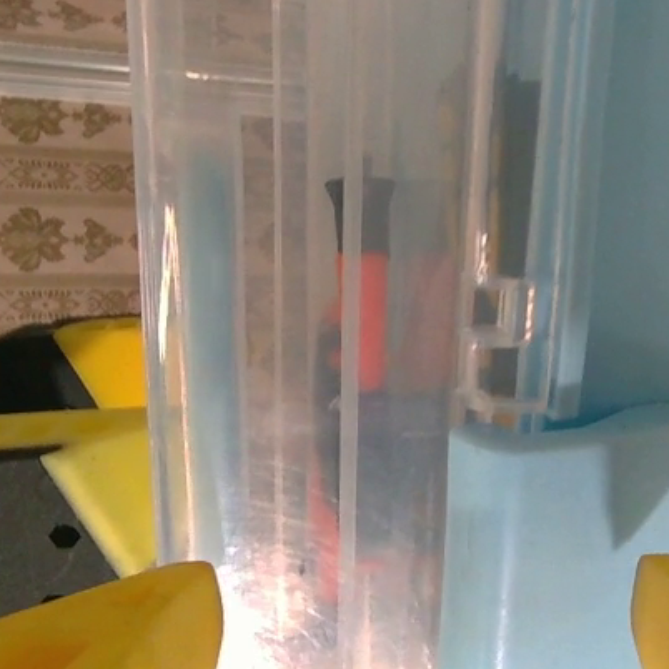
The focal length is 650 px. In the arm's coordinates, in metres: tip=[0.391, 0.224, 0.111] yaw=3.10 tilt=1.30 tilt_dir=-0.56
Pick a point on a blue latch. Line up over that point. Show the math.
Blue latch: at (573, 558)
Where the gripper would land: (500, 581)
Error right in the image: about 0.003 m
Error up in the image: about 0.003 m
Image right, in the arm's axes = (cos(yaw), sin(yaw)) = (cos(3.10), sin(3.10)) = (-0.999, 0.042)
Image up, in the arm's axes = (-sin(yaw), cos(yaw)) = (-0.042, -0.999)
Move = error right * image right + error up * image up = 0.003 * (-0.999, 0.042) + 0.003 * (-0.042, -0.999) = (-0.003, -0.003) m
Goal = tip + move = (0.391, 0.224) + (-0.003, -0.003) = (0.388, 0.221) m
Length of the move = sqrt((-0.003)^2 + (-0.003)^2) = 0.004 m
Lined up already (within 0.02 m)? 0.004 < 0.02, so yes
